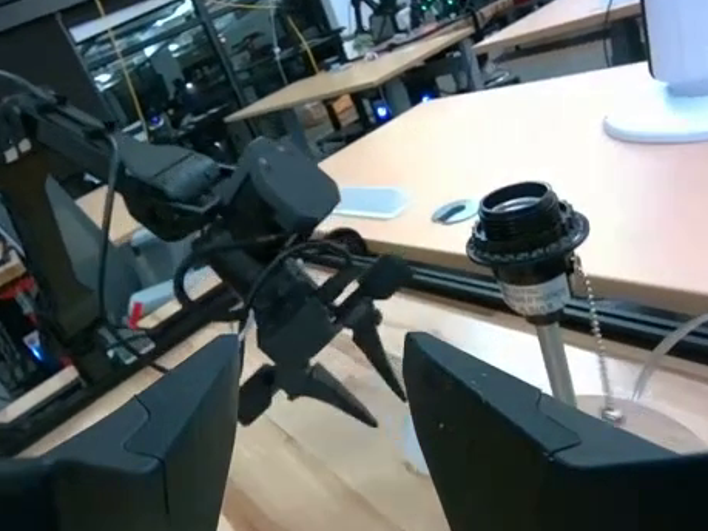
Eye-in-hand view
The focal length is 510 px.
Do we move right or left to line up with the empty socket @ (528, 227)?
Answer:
right
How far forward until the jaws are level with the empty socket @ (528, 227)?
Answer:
5.4 in
